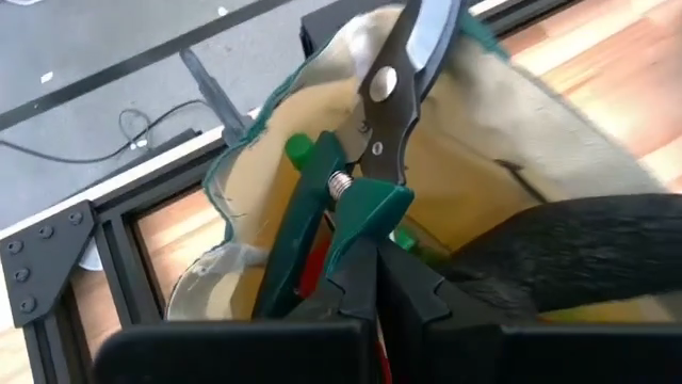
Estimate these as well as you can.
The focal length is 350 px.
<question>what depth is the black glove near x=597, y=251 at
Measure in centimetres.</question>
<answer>9.1 cm</answer>
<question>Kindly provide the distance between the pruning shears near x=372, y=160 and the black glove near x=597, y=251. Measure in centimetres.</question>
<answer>6.7 cm</answer>
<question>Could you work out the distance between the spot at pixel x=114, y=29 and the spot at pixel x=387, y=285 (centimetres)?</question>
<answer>178.5 cm</answer>
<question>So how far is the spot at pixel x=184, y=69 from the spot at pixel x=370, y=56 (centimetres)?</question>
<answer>144.7 cm</answer>
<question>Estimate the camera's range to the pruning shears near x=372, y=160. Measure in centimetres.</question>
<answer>11.2 cm</answer>
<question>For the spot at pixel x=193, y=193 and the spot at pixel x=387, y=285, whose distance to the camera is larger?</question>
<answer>the spot at pixel x=193, y=193</answer>
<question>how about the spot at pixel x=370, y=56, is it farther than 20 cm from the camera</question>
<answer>no</answer>
